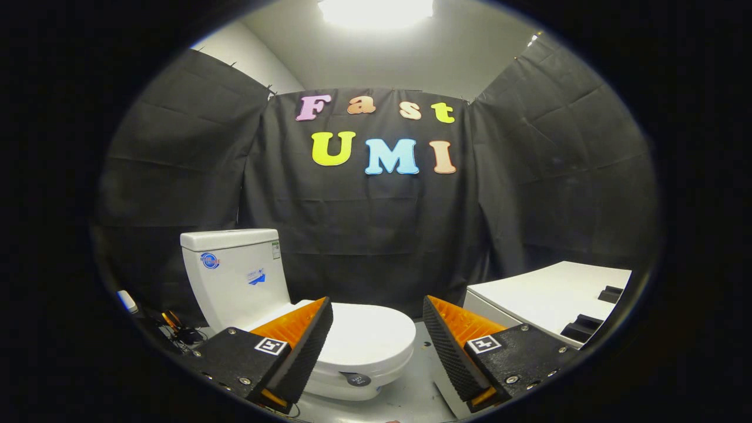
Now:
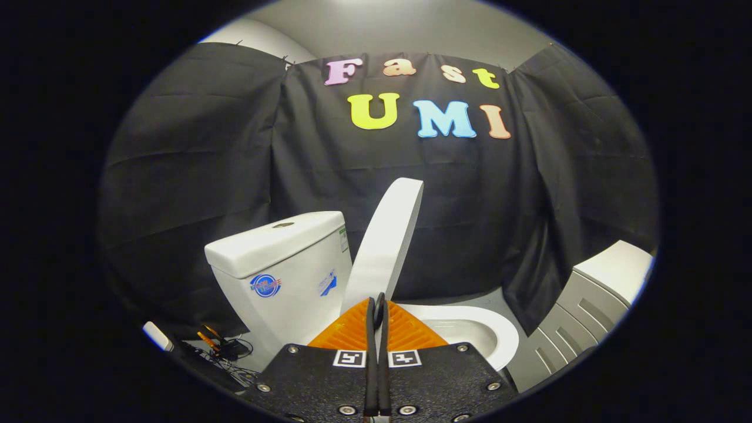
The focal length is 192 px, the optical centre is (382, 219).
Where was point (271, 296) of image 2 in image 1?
[213, 269]
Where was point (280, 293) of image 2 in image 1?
[219, 269]
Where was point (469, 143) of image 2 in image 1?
[412, 179]
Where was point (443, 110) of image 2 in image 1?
[391, 148]
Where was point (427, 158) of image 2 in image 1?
[371, 194]
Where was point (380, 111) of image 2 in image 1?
[336, 148]
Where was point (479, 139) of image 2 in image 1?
[422, 175]
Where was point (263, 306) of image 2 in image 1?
[207, 278]
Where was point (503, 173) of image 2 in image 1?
[445, 205]
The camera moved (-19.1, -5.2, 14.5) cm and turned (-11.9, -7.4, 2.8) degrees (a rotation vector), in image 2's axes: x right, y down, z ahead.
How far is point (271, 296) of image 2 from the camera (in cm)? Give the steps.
In image 1: (213, 269)
Lens distortion: too large to triangulate
Depth ≈ 24.4 cm
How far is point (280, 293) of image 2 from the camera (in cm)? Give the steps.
In image 1: (219, 269)
Lens distortion: too large to triangulate
Depth ≈ 26.4 cm
